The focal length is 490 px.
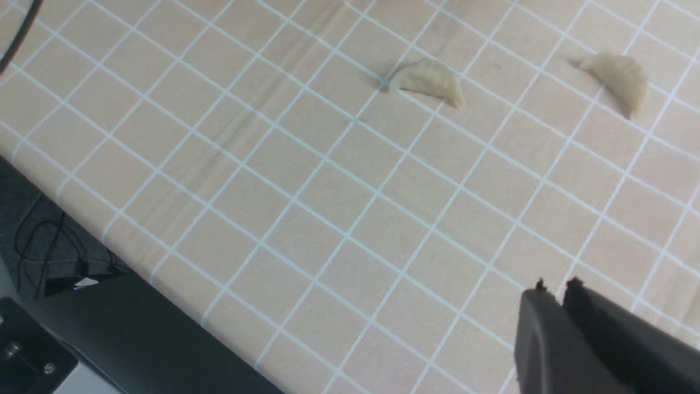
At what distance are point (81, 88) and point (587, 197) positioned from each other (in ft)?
1.32

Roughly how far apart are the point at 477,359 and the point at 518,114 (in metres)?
0.19

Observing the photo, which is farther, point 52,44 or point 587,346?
point 52,44

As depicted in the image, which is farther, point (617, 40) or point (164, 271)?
point (617, 40)

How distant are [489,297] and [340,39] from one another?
23.6 cm

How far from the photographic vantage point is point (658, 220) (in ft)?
1.21

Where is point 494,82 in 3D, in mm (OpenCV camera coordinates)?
(108, -99, 400)

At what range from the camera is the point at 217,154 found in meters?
0.38

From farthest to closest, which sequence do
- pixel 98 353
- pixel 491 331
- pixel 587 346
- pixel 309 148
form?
pixel 98 353
pixel 309 148
pixel 491 331
pixel 587 346

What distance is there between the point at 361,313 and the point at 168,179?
177mm

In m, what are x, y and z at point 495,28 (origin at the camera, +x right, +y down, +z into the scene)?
(0.112, -0.147, 0.413)

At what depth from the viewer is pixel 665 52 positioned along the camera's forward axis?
16.11 inches

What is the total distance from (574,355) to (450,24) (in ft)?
1.24

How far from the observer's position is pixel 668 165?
38.1 cm

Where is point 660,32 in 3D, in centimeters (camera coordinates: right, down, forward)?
(25.0, -14.5, 41.5)

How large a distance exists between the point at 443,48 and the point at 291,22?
12.8 cm

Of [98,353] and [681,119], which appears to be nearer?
[681,119]

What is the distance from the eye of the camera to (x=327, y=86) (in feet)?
1.31

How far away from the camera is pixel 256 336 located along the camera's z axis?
13.55 inches

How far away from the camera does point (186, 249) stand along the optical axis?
36.1 cm

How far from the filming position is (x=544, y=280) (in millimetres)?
355

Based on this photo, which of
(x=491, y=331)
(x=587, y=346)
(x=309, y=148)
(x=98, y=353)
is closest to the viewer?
(x=587, y=346)

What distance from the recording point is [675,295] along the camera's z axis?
353 mm
